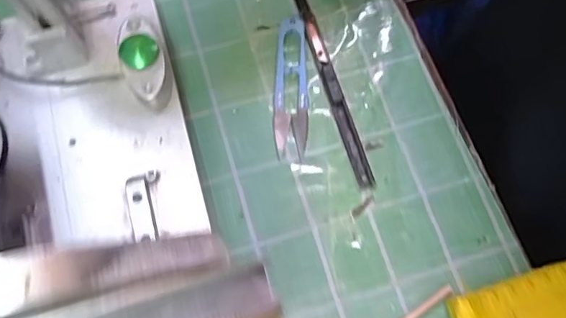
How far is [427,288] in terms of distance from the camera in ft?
1.02

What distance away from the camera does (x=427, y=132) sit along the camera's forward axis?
1.107ft

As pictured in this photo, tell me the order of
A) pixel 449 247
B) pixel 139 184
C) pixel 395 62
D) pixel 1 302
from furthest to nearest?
pixel 395 62, pixel 449 247, pixel 139 184, pixel 1 302

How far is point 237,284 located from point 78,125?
0.22m

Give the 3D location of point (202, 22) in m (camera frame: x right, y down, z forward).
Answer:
(-0.060, -0.102, 0.347)

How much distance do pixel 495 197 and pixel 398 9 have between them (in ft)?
0.50

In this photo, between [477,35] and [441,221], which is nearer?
[441,221]

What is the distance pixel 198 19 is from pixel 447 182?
21.2 cm

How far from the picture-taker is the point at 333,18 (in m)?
0.35

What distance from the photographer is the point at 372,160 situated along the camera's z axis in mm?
330

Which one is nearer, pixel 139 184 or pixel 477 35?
pixel 139 184

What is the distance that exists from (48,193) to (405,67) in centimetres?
25.6

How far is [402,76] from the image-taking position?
1.139ft

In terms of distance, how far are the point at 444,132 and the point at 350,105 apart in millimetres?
68

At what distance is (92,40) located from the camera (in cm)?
31.6

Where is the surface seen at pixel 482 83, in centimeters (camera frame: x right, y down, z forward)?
(18.2, -7.0, 43.7)

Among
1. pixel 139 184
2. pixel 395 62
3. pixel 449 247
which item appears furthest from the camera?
pixel 395 62

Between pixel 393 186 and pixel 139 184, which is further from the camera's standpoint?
pixel 393 186

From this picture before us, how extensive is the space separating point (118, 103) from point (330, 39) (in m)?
0.16

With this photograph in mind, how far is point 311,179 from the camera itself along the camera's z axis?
32.4 cm

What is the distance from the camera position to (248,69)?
340 millimetres

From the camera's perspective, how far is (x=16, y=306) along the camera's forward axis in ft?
0.33

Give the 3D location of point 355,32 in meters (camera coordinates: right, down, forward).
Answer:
(0.055, -0.096, 0.353)
